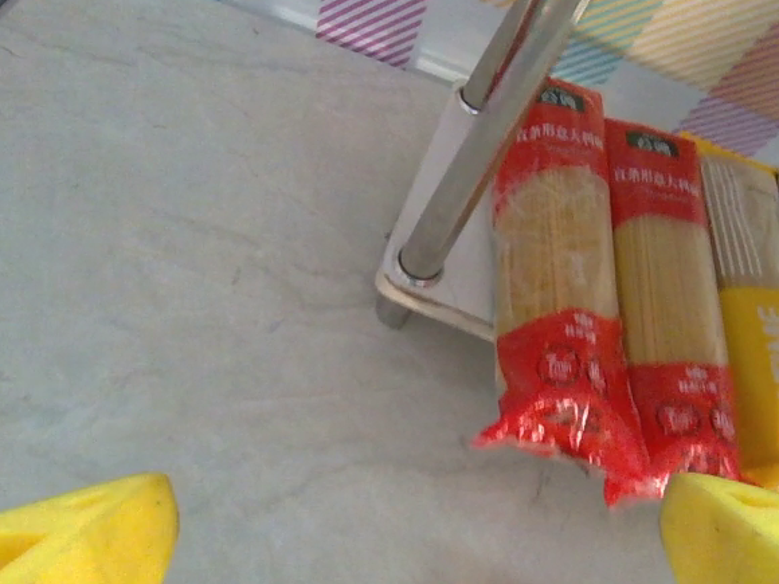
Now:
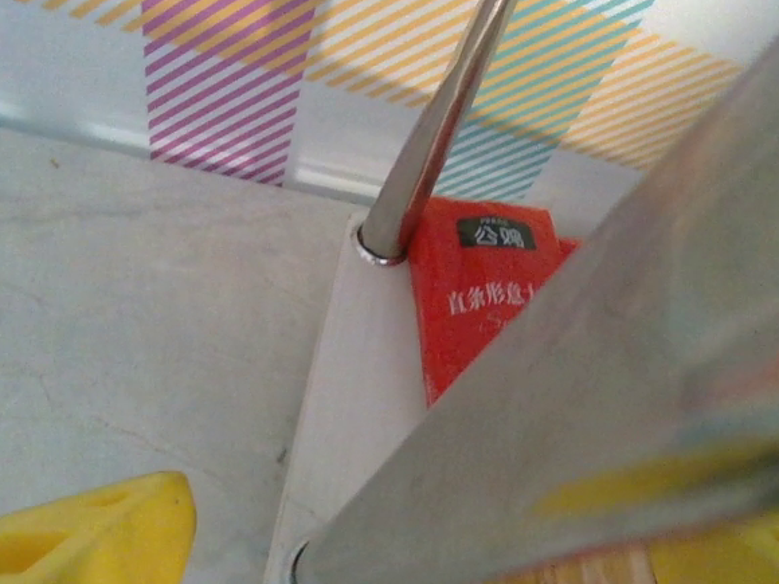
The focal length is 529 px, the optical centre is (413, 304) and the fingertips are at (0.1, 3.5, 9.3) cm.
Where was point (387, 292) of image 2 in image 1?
[472, 131]
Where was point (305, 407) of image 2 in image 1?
[408, 198]
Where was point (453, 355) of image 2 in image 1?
[514, 163]
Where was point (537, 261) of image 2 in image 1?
[584, 120]
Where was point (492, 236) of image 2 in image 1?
[553, 98]
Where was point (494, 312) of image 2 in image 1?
[546, 141]
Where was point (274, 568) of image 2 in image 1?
[388, 253]
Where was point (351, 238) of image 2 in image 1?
[455, 93]
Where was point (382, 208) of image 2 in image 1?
[480, 71]
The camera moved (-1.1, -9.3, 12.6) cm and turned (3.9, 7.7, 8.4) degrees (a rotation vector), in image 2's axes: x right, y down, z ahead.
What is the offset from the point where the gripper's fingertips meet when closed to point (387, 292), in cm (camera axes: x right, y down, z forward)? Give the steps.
Match in image 1: (472, 131)
Lens distortion: small
Without the rotation = (472, 131) rotated by (-3.9, -7.7, -8.4) degrees = (378, 169)
Shift in y = 169 - 292 = -123 px
Pixels from centre = 169 - 304 = -135 px
Depth = (focal length * move down - pixels from centre * move ahead) / shift = (529 * (-9.3) - (-135) * 12.6) / (-123) = (-4919.7 - (-1701)) / (-123) = -3218.7 / (-123) = 26.2 cm
Right of the camera = (x - centre x) * depth / focal length = (387 - 413) * 26.2 / 529 = -1.3 cm
Down from the camera = (y - centre y) * depth / focal length = (292 - 304) * 26.2 / 529 = -0.6 cm
From the fingertips = (right, down, depth) - fingertips = (-1.3, -0.6, 26.2) - (0.1, 3.5, 9.3) = (-1.4, -4.1, 16.9) cm
Between the fingers? no
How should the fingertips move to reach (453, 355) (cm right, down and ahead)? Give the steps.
Match in image 1: (514, 163)
Lens distortion: small
Without the rotation = (514, 163) rotated by (-3.9, -7.7, -8.4) degrees = (423, 195)
Shift in y = 195 - 355 = -160 px
Pixels from centre = 195 - 304 = -109 px
Depth = (focal length * move down - pixels from centre * move ahead) / shift = (529 * (-9.3) - (-109) * 12.6) / (-160) = (-4919.7 - (-1373.4)) / (-160) = -3546.3 / (-160) = 22.2 cm
Right of the camera = (x - centre x) * depth / focal length = (453 - 413) * 22.2 / 529 = 1.7 cm
Down from the camera = (y - centre y) * depth / focal length = (355 - 304) * 22.2 / 529 = 2.1 cm
From the fingertips = (right, down, depth) - fingertips = (1.7, 2.1, 22.2) - (0.1, 3.5, 9.3) = (1.6, -1.4, 12.9) cm
Between the fingers? no
